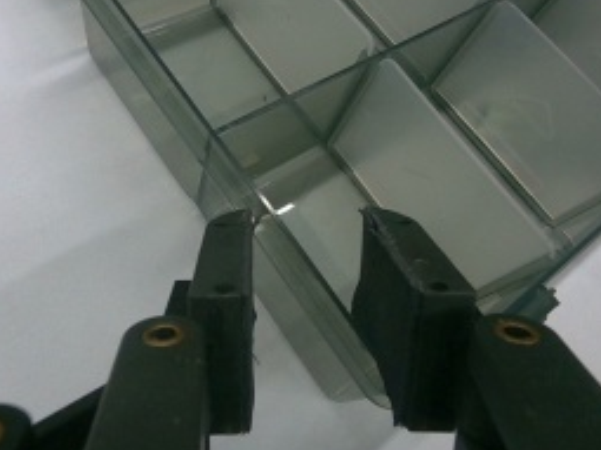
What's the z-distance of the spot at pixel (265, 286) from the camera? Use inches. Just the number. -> 4.9
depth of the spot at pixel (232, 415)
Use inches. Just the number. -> 2.7
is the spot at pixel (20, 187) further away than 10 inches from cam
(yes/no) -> no
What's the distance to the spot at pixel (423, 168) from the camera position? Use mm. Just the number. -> 131
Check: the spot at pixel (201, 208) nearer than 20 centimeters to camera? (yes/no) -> yes
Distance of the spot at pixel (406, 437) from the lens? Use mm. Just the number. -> 132
